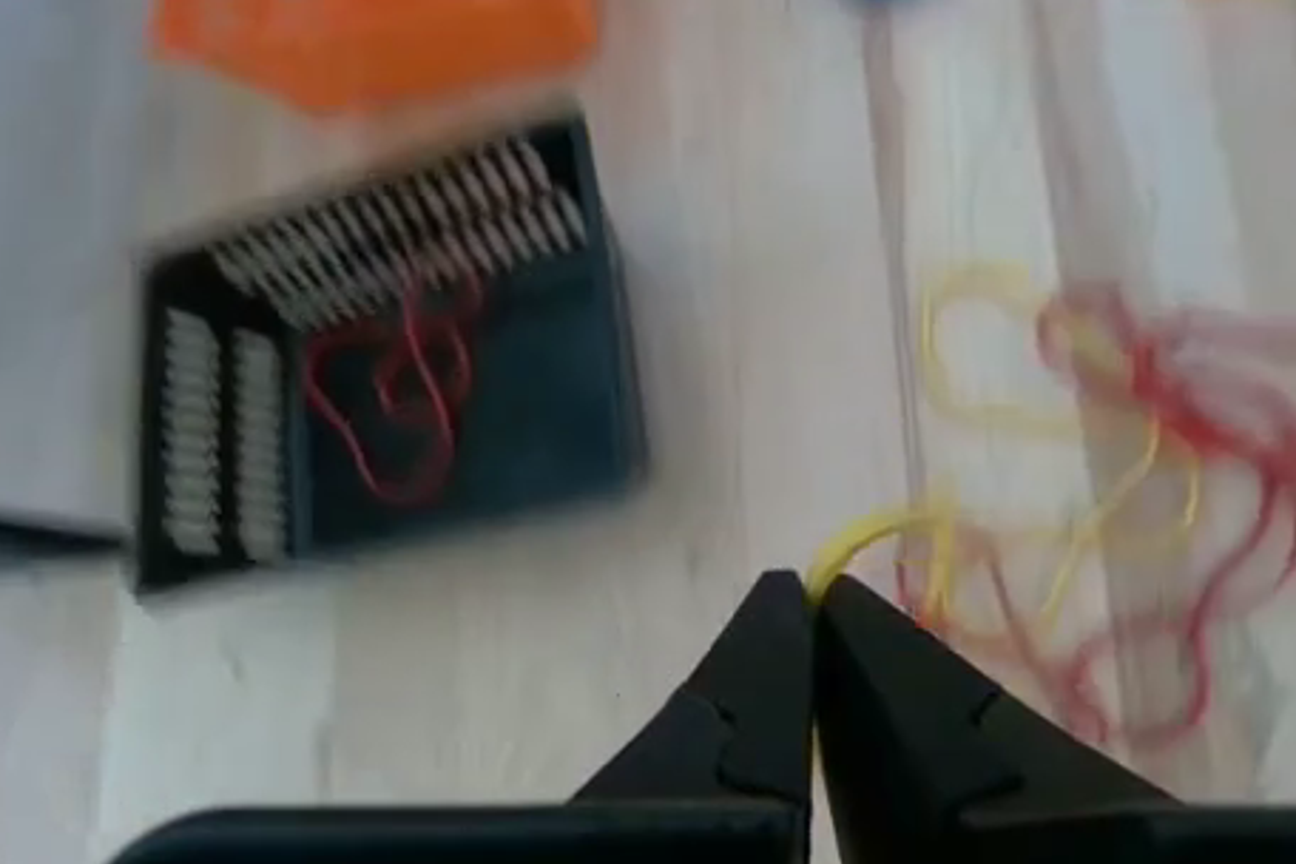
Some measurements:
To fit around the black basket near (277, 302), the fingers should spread 0.110 m.
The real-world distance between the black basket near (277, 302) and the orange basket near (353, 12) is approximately 0.097 m.
